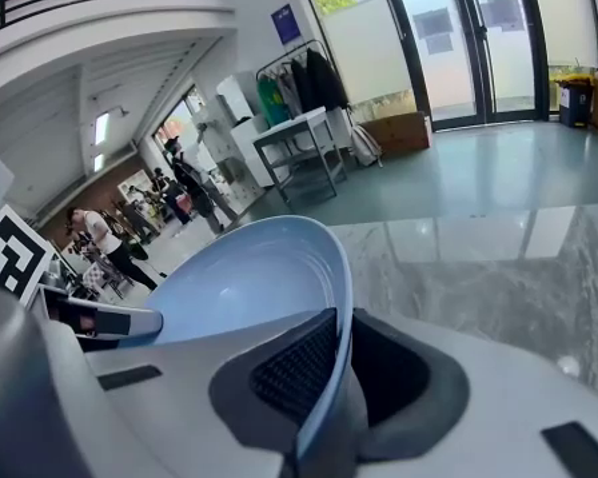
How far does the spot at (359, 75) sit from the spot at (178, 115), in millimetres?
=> 4006 mm.
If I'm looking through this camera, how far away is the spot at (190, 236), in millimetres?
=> 3490 mm.
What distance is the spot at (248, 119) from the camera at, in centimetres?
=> 231.9 cm.
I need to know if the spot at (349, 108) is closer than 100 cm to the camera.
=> No.
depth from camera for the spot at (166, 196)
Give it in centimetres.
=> 399.6 cm.
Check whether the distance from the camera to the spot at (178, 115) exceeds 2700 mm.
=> Yes.
